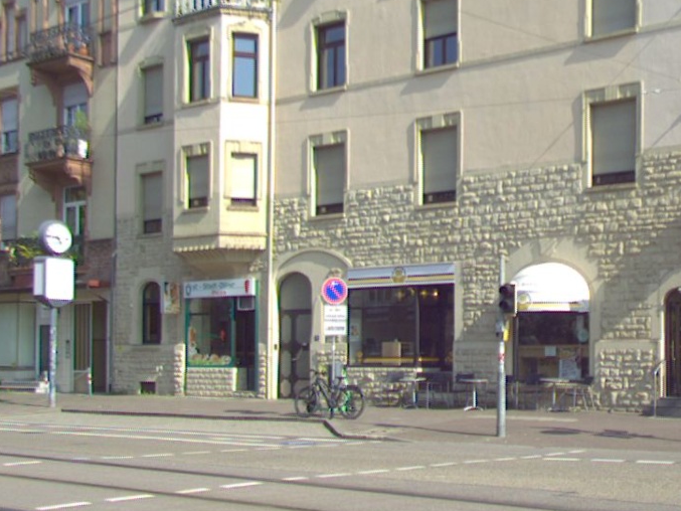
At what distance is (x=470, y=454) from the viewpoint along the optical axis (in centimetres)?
1646

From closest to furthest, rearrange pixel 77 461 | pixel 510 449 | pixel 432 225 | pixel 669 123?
1. pixel 77 461
2. pixel 510 449
3. pixel 669 123
4. pixel 432 225

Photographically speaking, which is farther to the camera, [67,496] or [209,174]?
[209,174]

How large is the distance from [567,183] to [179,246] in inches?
494

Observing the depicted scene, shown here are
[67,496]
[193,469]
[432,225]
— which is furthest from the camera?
[432,225]

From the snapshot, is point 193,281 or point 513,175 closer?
point 513,175

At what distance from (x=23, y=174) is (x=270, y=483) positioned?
2938 cm

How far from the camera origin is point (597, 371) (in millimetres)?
22502

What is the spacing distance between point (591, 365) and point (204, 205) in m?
13.2

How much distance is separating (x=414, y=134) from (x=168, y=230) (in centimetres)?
986

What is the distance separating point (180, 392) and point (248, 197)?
6443mm

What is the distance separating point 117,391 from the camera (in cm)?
3393

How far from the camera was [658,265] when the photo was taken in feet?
71.3

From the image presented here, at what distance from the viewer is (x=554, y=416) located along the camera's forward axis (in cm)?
2213

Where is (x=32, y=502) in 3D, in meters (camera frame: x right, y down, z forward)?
(-3.05, 2.42, 10.38)

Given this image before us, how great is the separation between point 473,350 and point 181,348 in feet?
35.7

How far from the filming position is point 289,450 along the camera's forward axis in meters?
17.6

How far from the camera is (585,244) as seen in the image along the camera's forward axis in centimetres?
2297

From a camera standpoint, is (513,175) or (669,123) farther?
(513,175)

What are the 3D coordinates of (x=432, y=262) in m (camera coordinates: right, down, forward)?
(2.39, 0.17, 25.90)

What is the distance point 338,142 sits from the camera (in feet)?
93.4

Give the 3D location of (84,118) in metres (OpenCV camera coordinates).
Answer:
(-9.36, -4.89, 39.36)

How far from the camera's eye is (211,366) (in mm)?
30947
